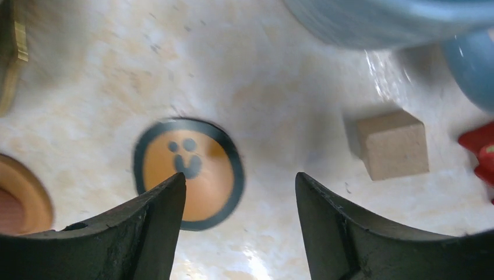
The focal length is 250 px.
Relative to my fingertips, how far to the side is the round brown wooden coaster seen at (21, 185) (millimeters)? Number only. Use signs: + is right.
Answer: -189
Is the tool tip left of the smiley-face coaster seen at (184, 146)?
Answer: Nope.
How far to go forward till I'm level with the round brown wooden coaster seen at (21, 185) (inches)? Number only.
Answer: 1.1
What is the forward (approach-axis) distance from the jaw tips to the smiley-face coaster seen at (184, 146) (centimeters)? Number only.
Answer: 2.7
